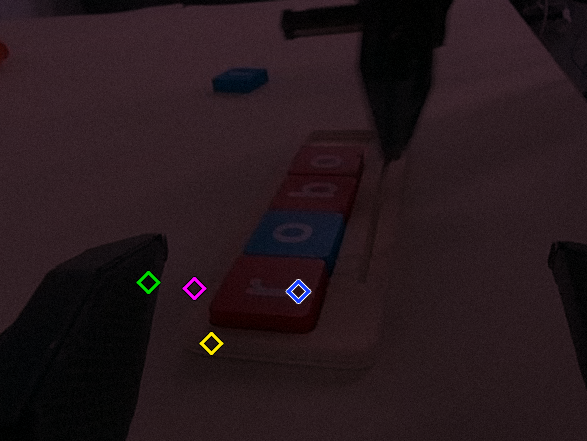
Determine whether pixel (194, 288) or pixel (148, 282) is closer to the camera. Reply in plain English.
Pixel (148, 282), by the look of it.
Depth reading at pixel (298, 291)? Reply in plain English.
That's 16.4 cm.
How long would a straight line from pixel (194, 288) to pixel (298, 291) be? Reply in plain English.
Estimated: 4.3 cm.
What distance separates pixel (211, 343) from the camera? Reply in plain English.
Estimated at 15.8 cm.
